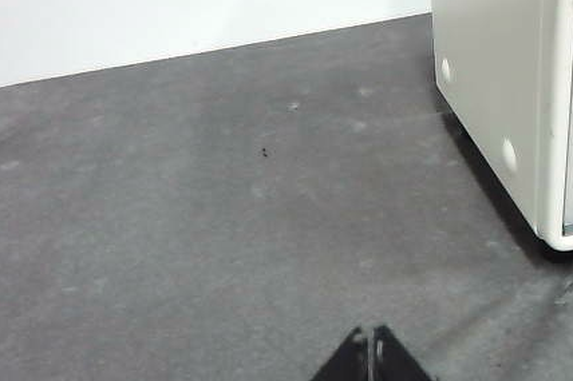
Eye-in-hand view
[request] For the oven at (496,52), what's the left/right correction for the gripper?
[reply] 5.9 centimetres to the right or so.
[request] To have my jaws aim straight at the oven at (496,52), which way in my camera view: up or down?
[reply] Nudge it up.
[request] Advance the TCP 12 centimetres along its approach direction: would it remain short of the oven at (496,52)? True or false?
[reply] True.
